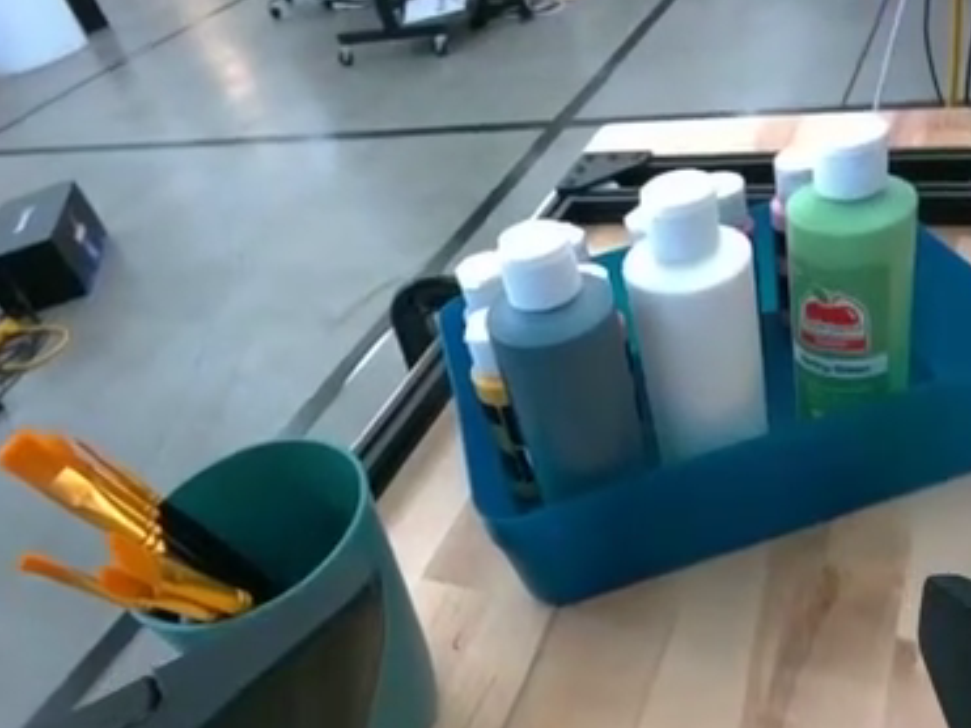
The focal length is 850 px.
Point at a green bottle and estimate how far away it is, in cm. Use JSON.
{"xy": [851, 216], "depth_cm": 31.4}
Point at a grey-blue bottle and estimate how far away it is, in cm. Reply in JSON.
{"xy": [556, 320], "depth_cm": 30.1}
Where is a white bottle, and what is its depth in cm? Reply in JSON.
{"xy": [689, 278], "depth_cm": 30.6}
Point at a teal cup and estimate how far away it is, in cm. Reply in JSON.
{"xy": [283, 501], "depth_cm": 32.4}
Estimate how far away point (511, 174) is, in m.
2.777
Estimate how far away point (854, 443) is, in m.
0.355
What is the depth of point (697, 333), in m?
0.318
